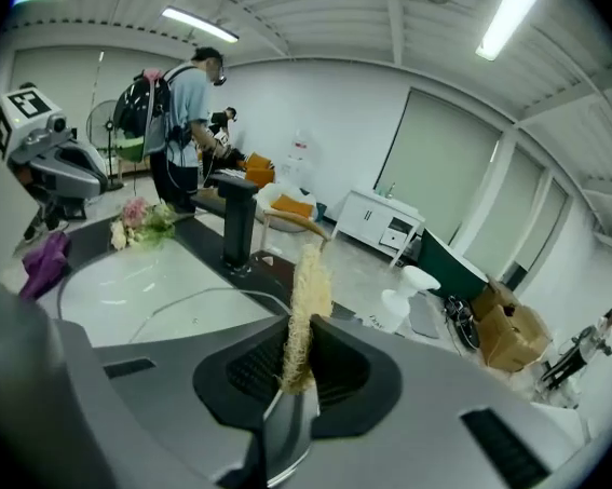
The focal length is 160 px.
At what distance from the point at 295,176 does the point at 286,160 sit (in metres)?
0.325

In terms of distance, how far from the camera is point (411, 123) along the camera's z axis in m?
1.802

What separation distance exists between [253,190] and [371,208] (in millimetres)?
2001

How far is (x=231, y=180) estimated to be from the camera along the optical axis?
0.253 meters

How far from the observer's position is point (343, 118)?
214.0cm

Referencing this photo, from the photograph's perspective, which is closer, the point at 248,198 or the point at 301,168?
the point at 248,198

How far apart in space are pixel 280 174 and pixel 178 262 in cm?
262.6

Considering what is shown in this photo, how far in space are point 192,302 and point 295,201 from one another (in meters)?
2.280

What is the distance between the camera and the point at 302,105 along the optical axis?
7.557 ft

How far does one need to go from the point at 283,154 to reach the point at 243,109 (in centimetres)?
154.5

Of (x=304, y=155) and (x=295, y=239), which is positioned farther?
(x=304, y=155)

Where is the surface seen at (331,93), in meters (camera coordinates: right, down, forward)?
(0.418, -2.445, 2.040)

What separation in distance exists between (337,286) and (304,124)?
2651 millimetres

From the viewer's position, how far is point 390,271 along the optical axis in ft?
6.692

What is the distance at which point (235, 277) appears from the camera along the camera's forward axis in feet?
1.023

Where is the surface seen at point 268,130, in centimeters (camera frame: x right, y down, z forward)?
(-74.3, -223.3, 274.4)

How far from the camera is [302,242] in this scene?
2.061 meters

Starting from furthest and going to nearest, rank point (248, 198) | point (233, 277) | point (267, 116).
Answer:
point (267, 116) > point (233, 277) > point (248, 198)

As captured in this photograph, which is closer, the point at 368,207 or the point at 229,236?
the point at 229,236

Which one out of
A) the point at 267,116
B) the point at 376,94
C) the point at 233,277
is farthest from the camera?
the point at 267,116

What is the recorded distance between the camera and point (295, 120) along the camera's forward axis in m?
2.464

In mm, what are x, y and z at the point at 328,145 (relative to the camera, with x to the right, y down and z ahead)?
(371, -1625, 2401)

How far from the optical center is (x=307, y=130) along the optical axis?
2.449 m
